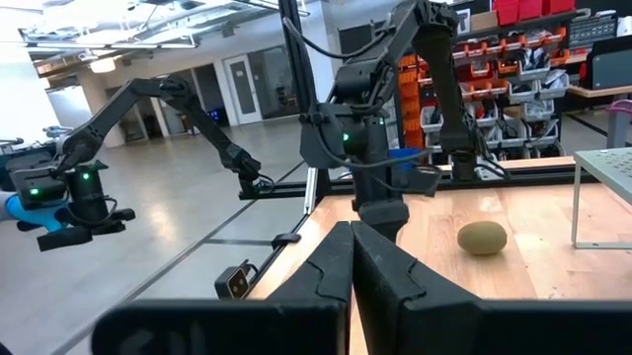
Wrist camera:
Taking depth into account, the surface at [241, 116] and the surface at [561, 208] are 17.4 feet apart.
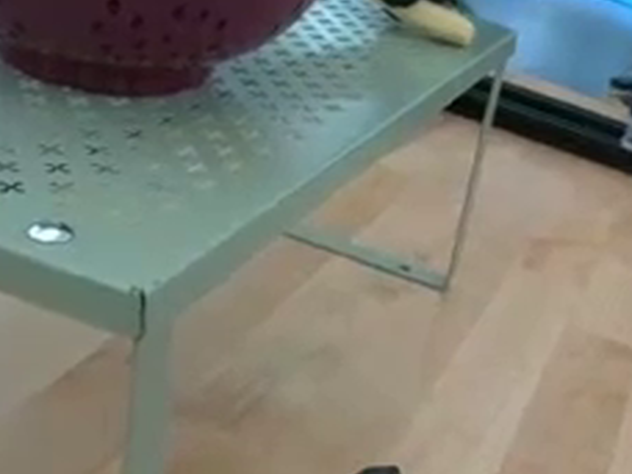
Taking depth into account, the surface at [18, 198] and the surface at [237, 151] are 0.2 feet apart.
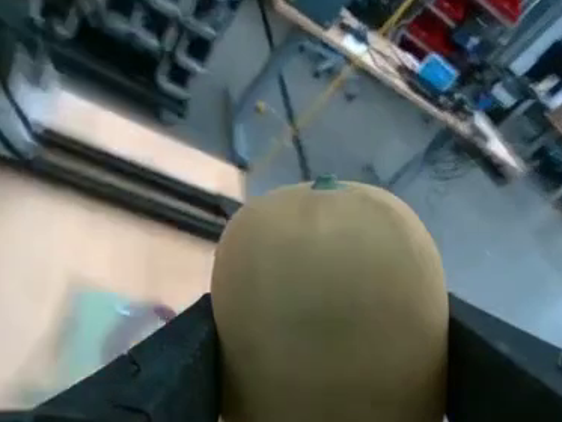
Taking depth into account, the surface at [360, 244] and the surface at [213, 27] are 6.6 feet apart.
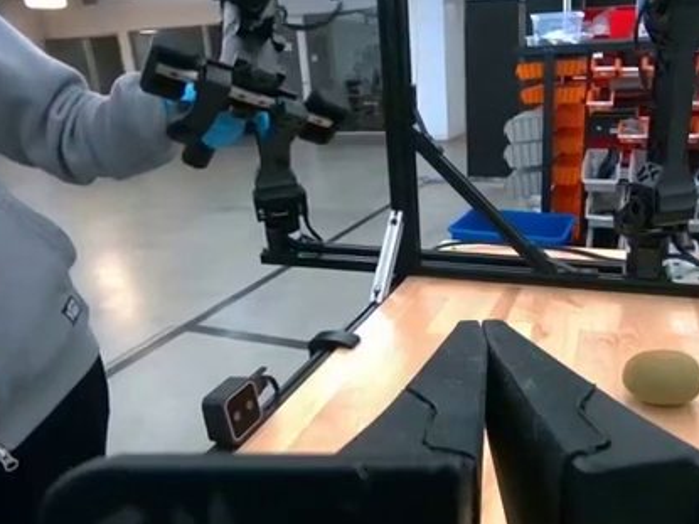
Taking depth into account, the surface at [184, 299] and the surface at [529, 307] are 8.9 feet apart.
